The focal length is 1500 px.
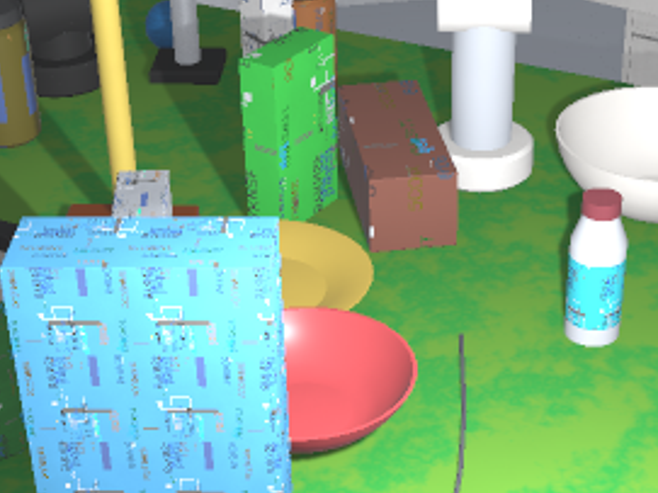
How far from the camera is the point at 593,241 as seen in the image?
3.756ft

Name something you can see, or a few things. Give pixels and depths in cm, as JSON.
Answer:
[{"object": "box", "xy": [290, 125], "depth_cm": 130.9}]

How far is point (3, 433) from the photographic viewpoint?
1.068 meters

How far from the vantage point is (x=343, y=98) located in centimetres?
142.8

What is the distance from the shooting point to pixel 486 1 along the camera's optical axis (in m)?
1.324

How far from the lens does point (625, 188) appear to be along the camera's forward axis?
1291 mm

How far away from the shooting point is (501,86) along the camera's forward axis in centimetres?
138.0

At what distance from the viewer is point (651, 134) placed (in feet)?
4.727

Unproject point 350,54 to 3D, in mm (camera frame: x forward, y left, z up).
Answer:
(1697, -25, 216)

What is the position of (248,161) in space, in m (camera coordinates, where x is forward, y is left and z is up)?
(1.331, 0.071, 0.075)

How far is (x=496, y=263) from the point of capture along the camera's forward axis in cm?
130.1
